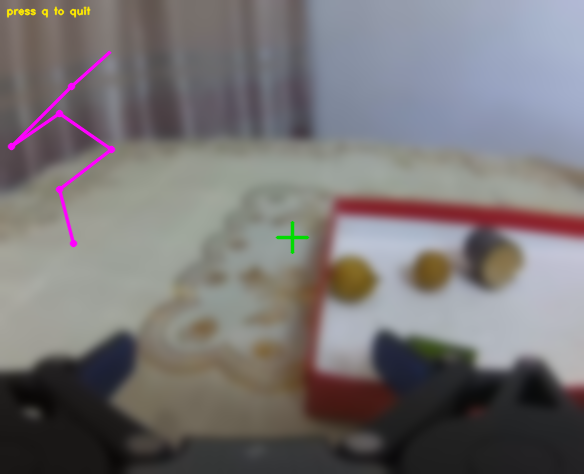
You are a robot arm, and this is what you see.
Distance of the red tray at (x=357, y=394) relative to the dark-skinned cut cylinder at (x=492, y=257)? 15.1 centimeters
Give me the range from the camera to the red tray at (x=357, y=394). 14.6 centimeters
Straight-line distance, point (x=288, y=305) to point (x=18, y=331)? 19.3 centimeters
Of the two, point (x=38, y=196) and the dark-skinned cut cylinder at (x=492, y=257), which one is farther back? point (x=38, y=196)
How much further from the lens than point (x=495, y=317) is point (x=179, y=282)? 4.4 centimeters
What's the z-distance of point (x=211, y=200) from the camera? 39.9 centimeters
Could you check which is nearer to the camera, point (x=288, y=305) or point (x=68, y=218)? point (x=288, y=305)
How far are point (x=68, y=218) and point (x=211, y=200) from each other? 16.8 centimeters
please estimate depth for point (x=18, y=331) 20.4 centimeters
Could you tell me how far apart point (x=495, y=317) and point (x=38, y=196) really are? 55.8 centimeters
